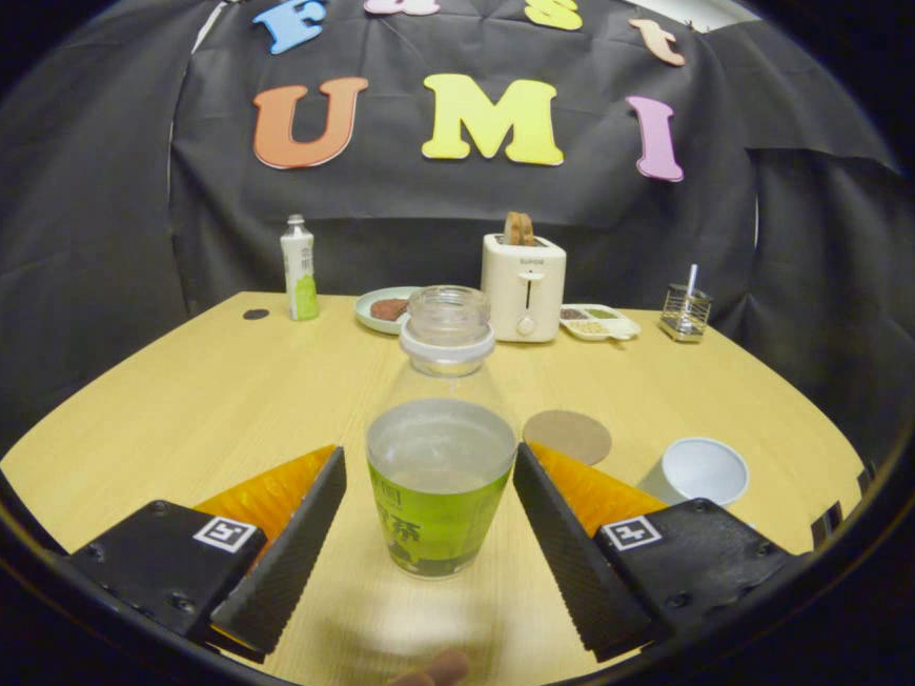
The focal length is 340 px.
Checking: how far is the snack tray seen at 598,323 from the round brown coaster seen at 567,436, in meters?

Just about 0.347 meters.

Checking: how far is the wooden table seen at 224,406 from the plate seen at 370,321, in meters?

Just about 0.290 meters.

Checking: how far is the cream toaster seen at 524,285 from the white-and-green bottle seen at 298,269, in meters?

Just about 0.374 meters.

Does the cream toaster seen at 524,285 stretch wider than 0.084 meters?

yes

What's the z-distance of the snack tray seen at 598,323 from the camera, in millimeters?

562 millimeters or so.

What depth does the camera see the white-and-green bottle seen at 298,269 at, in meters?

Around 0.549 meters.

